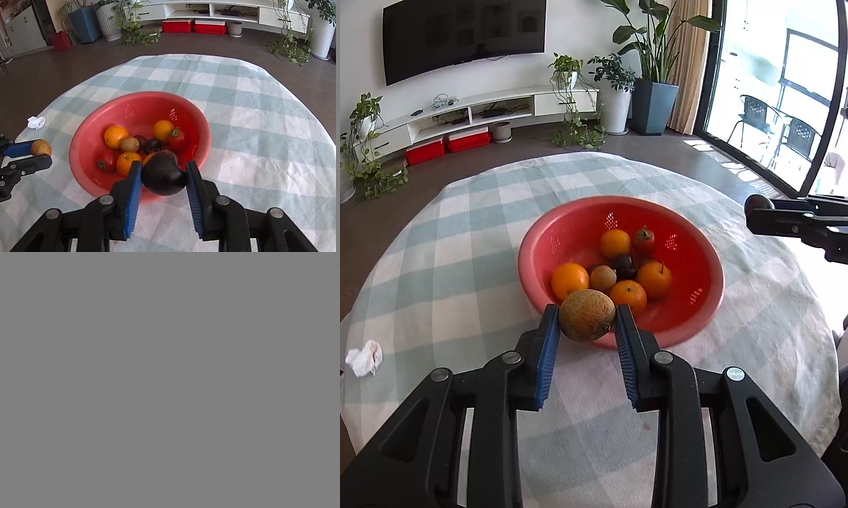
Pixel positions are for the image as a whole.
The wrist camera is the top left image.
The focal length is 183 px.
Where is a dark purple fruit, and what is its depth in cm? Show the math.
Position in the image: (164, 177)
Endpoints: (151, 157), (174, 194)
Apparent span = sqrt((174 - 151)^2 + (194 - 157)^2) = 44 px
Physical span ≈ 2.9 cm
Depth = focal length * physical span / apparent span = 183 * 2.9 / 44 = 12.1 cm
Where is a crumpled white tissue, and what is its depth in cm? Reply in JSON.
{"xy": [36, 122], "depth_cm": 36.6}
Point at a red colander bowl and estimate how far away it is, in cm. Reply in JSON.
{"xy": [91, 169], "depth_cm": 23.7}
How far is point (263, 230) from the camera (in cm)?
5.7
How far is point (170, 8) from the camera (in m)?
1.830
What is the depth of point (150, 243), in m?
0.189
